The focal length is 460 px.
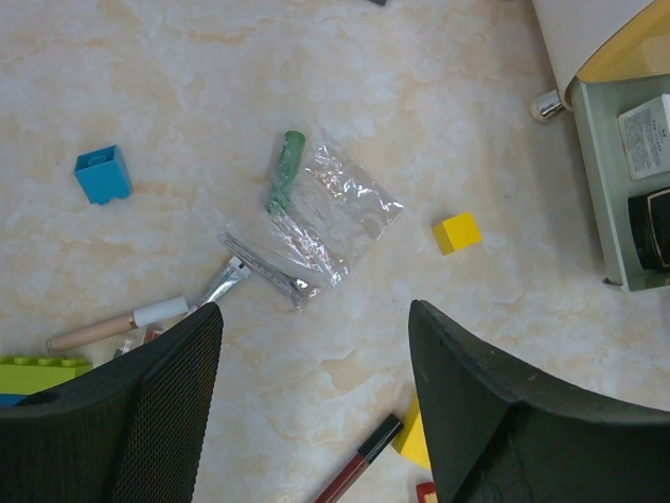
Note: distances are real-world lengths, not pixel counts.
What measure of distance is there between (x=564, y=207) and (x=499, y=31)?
17.3 cm

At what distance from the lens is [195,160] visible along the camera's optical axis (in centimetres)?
37.1

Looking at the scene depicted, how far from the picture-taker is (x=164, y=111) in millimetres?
374

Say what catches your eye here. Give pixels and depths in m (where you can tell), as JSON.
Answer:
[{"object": "short green tube", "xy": [287, 171], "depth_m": 0.365}, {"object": "red stick", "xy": [356, 465], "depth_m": 0.336}, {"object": "clear wrapper", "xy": [325, 221]}, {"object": "yellow cube", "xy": [457, 232], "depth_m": 0.362}, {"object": "silver tube", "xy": [223, 282], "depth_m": 0.350}, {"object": "white cap", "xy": [161, 310], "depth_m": 0.335}]

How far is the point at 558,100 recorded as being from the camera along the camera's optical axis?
41.2cm

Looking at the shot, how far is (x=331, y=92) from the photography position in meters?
0.395

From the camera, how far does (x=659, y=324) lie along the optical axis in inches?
15.61

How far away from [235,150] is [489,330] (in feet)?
0.836

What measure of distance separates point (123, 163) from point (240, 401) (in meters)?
0.207

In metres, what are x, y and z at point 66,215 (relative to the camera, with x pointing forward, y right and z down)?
(0.350, -0.212, -0.028)

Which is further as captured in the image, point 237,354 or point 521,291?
point 521,291

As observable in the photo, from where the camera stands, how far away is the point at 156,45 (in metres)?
0.383

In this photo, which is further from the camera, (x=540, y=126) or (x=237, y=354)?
(x=540, y=126)

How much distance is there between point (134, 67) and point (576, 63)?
34.6cm

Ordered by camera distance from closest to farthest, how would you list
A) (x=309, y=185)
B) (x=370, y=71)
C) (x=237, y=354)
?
(x=237, y=354) → (x=309, y=185) → (x=370, y=71)

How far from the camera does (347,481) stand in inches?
13.12

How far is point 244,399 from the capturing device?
344 mm

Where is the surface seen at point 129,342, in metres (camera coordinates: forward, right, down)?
(0.339, -0.155, 0.069)
